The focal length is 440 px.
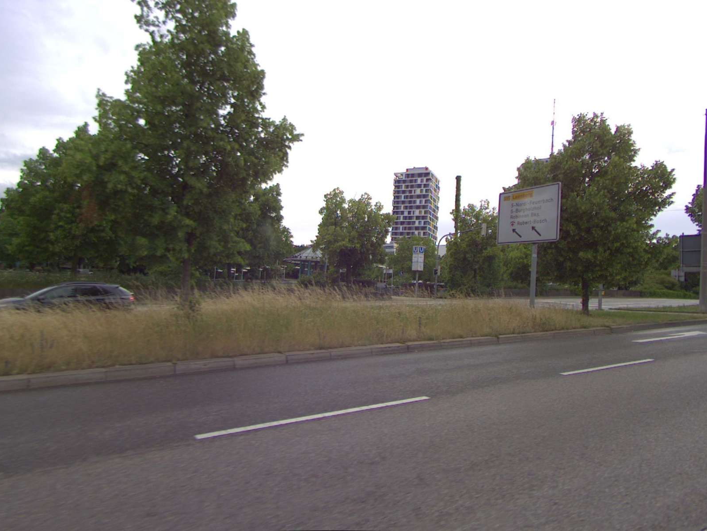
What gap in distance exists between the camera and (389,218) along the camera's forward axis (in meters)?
37.4

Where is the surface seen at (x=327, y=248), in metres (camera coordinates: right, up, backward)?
(-2.25, 1.43, -37.11)

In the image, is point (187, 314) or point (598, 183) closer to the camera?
point (187, 314)

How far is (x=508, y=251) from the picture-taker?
49.4 metres

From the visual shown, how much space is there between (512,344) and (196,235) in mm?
7757

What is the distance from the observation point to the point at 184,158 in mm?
9006

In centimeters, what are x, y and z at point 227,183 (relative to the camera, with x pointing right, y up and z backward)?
(-325, 202, -1107)

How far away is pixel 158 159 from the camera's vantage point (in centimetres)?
970

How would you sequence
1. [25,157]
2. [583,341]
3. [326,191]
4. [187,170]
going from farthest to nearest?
[326,191], [25,157], [583,341], [187,170]

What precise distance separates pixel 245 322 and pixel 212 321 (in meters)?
0.72

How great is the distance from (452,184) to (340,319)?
36.8m

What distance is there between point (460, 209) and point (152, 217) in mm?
40690

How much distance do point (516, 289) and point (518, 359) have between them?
41.5m

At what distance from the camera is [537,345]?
10362 millimetres

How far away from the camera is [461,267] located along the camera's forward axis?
148 feet

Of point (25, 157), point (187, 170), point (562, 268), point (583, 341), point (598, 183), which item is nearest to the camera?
point (187, 170)

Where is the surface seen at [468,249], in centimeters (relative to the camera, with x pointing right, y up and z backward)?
(1134, 148, -4388)

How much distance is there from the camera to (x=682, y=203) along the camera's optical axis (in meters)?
30.6

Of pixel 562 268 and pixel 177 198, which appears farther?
pixel 562 268

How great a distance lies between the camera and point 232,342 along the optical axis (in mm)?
8388

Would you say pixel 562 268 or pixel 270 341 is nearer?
pixel 270 341

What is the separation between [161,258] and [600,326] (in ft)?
43.5

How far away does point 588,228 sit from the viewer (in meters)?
18.4
